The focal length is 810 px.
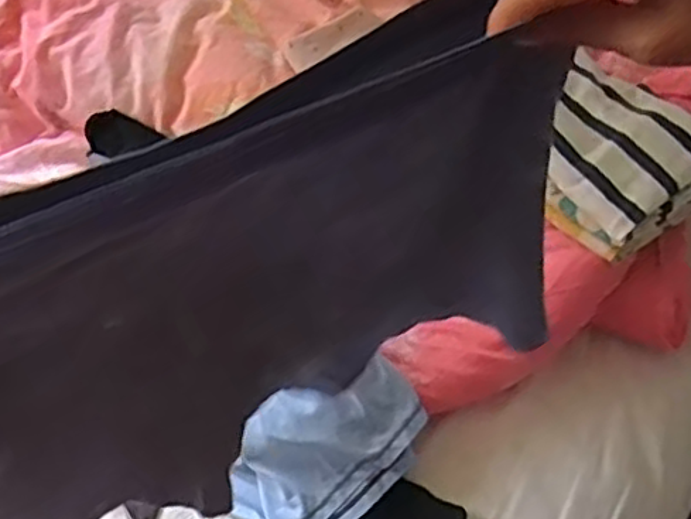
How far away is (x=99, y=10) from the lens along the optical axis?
3.505 ft

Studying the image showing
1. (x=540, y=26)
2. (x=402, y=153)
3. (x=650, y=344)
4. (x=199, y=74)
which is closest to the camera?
(x=540, y=26)

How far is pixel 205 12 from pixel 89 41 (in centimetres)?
15.9

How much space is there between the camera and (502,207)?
0.430 meters

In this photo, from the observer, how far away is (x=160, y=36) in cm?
102.7

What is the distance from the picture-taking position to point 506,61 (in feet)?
1.164

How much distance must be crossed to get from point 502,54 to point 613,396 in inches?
25.48

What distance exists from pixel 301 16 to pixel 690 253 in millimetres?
559

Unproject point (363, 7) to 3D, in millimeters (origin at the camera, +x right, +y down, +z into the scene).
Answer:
(23, -323, 1033)

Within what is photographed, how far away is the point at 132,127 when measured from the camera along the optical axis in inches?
40.51

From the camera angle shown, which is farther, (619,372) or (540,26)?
(619,372)

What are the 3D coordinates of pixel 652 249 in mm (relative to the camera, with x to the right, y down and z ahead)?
(337, -11, 910)

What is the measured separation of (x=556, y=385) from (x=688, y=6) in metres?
0.670

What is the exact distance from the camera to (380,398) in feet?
2.702

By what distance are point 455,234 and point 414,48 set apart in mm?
123

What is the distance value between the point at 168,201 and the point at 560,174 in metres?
0.569

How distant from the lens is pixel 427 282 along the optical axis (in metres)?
0.493

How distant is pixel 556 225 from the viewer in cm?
89.0

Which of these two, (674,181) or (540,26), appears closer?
(540,26)

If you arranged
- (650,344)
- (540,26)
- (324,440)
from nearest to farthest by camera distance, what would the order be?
(540,26), (324,440), (650,344)

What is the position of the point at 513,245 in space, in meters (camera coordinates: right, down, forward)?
(0.091, -0.008, 0.446)

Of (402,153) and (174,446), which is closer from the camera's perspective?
(402,153)

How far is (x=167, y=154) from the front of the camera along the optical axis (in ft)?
1.164
